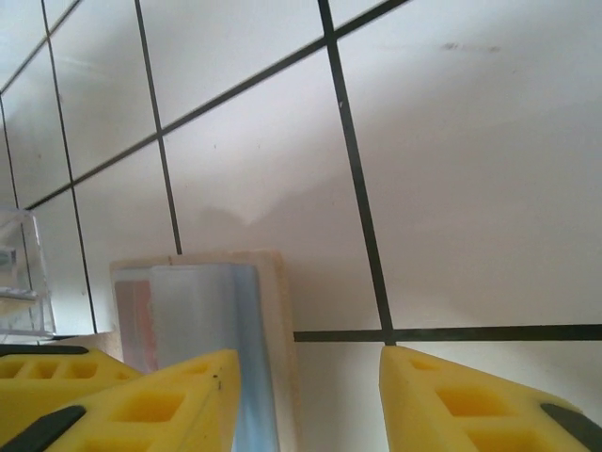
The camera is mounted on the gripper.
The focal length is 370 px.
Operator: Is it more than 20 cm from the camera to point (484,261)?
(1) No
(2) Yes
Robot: 1
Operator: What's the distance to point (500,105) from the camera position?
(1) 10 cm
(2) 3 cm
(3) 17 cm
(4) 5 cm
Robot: 1
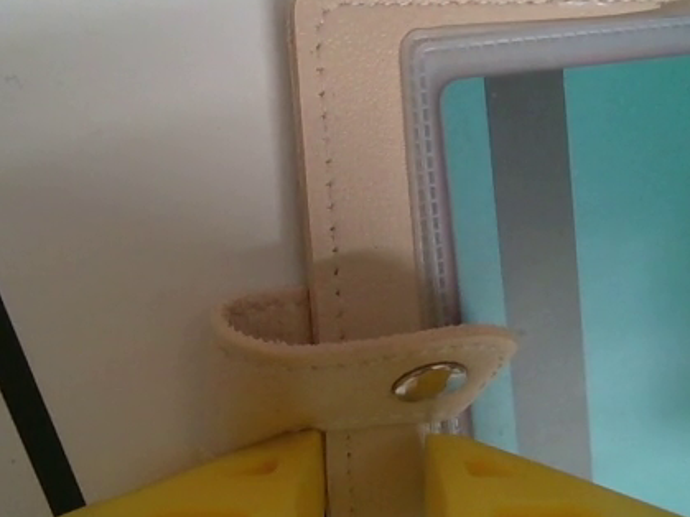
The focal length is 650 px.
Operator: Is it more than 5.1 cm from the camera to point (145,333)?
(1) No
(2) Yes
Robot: 2
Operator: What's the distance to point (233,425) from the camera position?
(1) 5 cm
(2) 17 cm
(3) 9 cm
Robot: 3
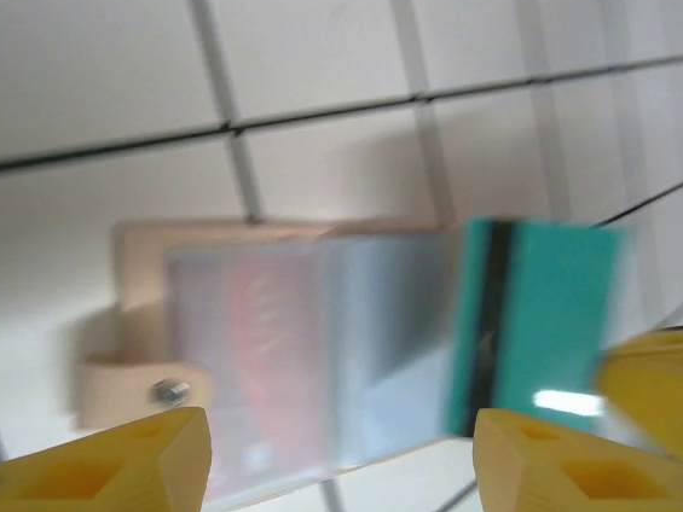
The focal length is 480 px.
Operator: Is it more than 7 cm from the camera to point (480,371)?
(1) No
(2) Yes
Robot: 2
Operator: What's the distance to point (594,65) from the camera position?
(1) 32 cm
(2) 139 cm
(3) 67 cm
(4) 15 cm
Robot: 1
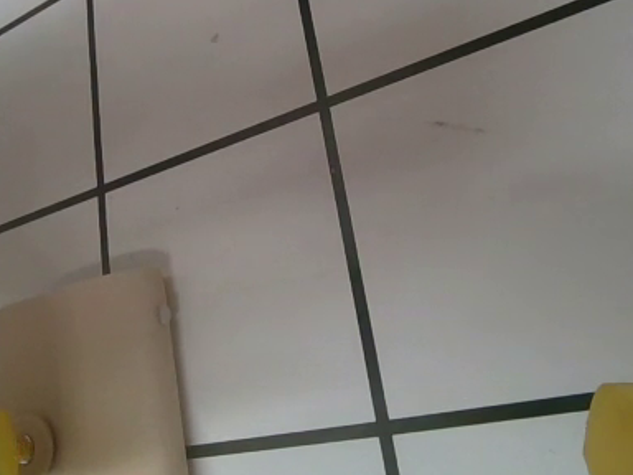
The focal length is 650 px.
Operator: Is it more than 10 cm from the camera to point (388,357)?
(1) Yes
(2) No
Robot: 1
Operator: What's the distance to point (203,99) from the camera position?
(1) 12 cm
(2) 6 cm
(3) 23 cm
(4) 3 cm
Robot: 3
